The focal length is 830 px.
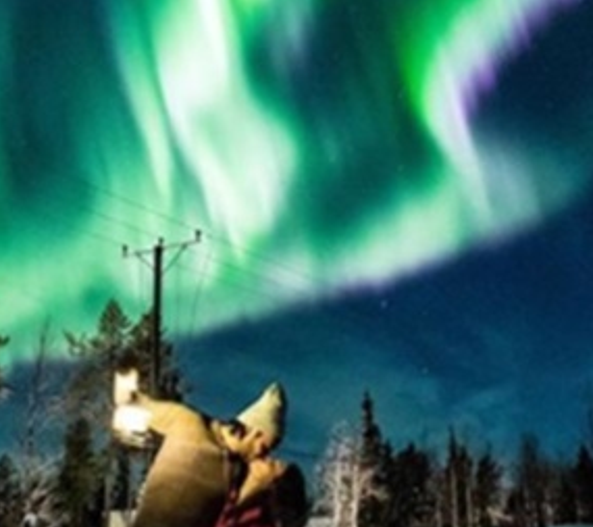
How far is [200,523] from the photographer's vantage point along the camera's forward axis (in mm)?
3656

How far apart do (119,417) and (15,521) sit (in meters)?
41.0

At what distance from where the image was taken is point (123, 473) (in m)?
40.5

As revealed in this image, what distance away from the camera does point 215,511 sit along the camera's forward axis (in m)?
3.70

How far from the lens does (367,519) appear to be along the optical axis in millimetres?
68458

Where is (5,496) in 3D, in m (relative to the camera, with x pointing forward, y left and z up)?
(60.06, 21.38, -17.20)

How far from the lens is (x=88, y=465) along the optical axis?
160 feet

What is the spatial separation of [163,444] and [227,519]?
1.59 feet

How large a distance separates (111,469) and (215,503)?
130ft

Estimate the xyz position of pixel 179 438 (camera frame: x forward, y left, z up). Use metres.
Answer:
(3.86, 0.55, -0.83)

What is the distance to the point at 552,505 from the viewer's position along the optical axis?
73.4 meters

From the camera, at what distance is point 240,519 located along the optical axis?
366 centimetres

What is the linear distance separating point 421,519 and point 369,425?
10.4m

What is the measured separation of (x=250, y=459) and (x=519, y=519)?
254 ft

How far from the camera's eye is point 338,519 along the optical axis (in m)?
58.9

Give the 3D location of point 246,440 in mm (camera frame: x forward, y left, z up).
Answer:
(3907, 238, -844)

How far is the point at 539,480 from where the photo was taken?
7571cm
